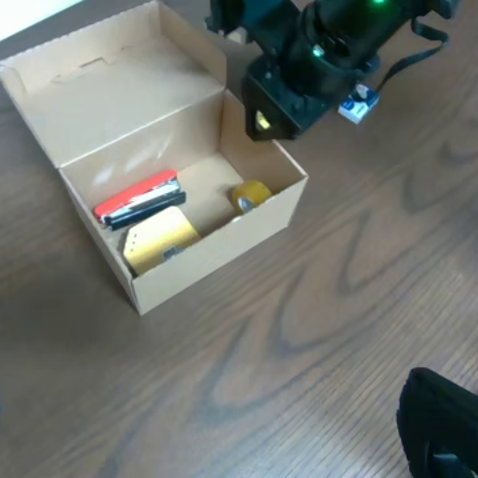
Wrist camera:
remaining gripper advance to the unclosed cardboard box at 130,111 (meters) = 0.382
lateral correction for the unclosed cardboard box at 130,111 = left
